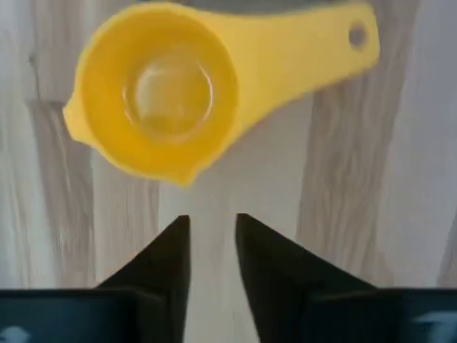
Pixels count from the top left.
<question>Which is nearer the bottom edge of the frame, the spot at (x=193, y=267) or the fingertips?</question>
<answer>The spot at (x=193, y=267) is nearer the bottom of the frame than the fingertips.</answer>
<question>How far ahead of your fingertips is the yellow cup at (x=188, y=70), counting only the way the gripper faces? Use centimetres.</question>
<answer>9.0 cm ahead.</answer>
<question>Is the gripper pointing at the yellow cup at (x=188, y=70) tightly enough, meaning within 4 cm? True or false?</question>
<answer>false</answer>
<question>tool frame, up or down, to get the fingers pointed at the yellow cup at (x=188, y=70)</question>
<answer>It's up.</answer>
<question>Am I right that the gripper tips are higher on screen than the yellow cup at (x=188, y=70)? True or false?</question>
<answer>False.</answer>
